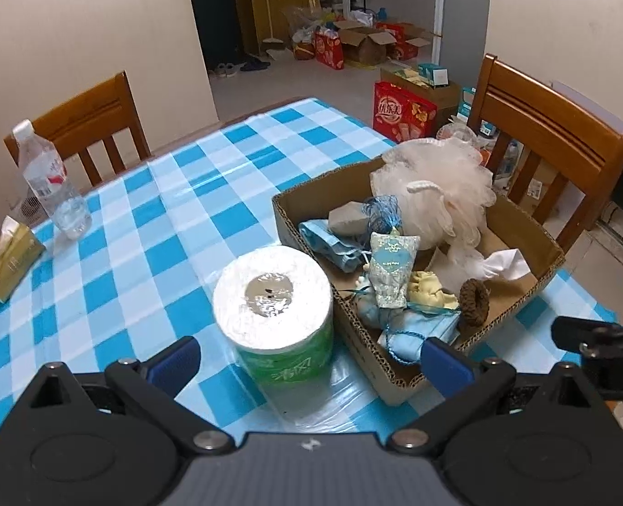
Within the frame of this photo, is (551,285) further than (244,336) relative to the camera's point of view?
Yes

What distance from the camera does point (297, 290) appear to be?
274 millimetres

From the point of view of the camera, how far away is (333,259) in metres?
0.38

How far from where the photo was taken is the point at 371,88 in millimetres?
2545

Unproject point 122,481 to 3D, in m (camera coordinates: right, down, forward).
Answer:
(-0.033, 0.039, 0.042)

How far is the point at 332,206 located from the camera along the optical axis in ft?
1.44

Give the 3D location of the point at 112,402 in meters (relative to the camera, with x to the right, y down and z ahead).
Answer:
(-0.055, 0.041, 0.076)

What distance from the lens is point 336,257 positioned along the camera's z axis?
14.43 inches

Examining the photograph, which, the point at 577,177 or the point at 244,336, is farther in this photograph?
the point at 577,177

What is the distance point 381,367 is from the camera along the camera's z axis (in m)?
0.26

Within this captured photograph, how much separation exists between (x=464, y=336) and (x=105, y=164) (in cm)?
220.5

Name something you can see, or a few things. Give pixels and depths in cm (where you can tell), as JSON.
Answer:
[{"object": "wrapped paper roll", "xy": [273, 309], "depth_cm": 26.4}, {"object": "water bottle", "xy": [48, 180]}, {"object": "tissue pack", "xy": [10, 258]}]

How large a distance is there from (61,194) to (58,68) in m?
1.63

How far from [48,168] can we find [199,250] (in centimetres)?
28.0

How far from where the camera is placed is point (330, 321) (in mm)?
279

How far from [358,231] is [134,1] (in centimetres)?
198.2

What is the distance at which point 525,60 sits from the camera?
4.114ft
